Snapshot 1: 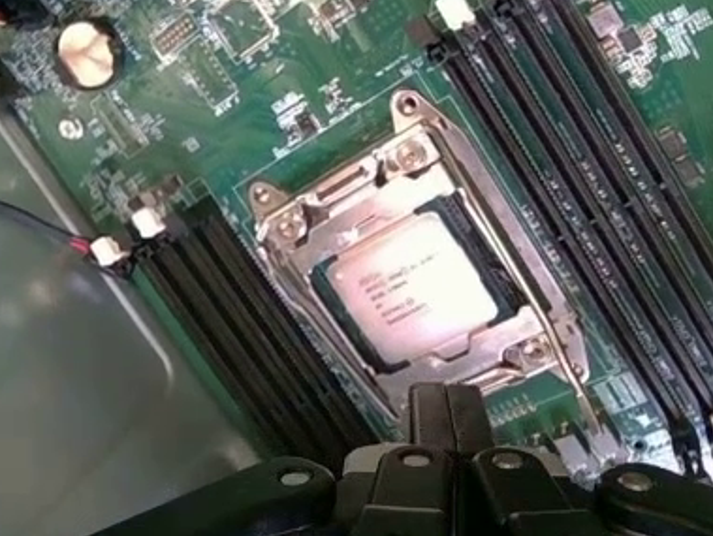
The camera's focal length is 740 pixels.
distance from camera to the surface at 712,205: 0.196 m
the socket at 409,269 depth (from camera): 0.222 m
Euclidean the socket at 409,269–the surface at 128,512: 0.111 m
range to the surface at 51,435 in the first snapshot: 0.219 m
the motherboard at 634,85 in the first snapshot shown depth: 0.189 m
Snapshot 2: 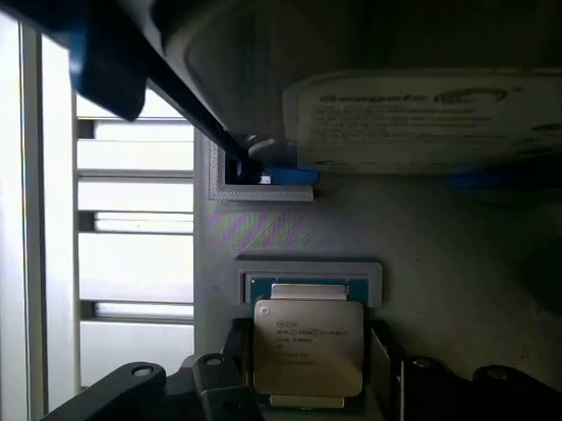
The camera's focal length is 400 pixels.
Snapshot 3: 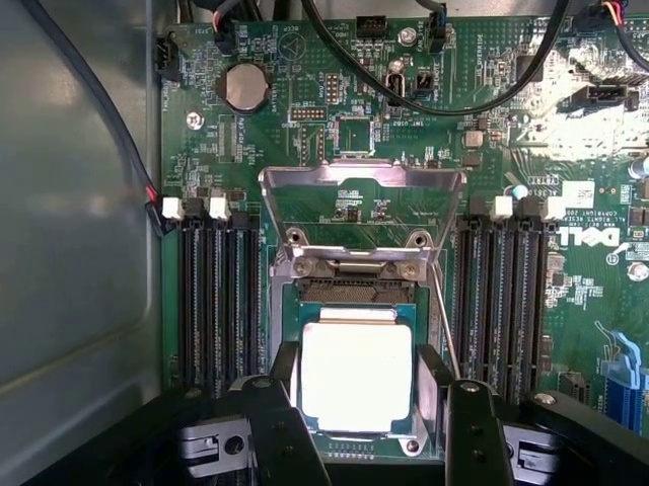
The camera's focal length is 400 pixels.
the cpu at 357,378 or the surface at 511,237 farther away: the surface at 511,237
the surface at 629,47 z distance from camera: 0.154 m
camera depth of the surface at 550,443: 0.092 m
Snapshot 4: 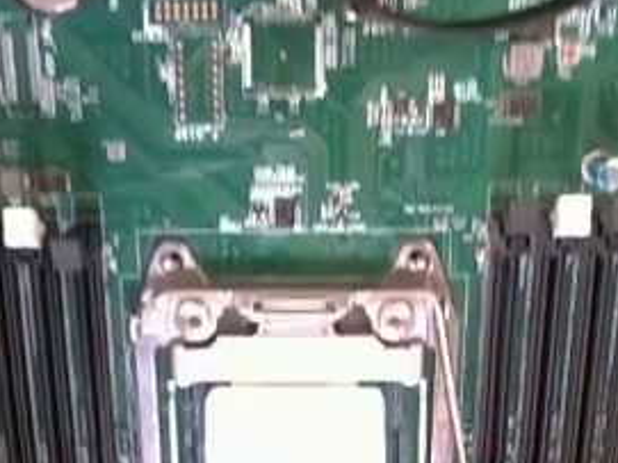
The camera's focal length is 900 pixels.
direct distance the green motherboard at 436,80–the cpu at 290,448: 0.091 m
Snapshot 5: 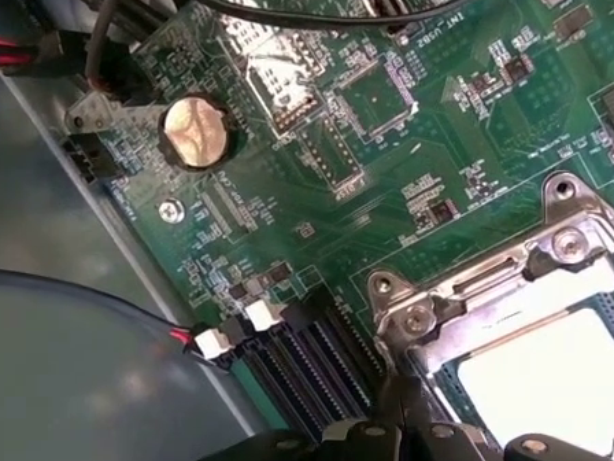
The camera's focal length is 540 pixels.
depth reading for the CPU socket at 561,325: 0.137 m
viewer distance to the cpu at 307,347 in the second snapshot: 0.142 m
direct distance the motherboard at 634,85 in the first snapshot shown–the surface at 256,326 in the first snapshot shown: 0.141 m
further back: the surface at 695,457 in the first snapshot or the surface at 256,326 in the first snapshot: the surface at 256,326 in the first snapshot
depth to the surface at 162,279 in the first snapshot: 0.255 m
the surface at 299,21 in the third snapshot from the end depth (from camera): 0.177 m
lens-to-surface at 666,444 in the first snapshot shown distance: 0.228 m
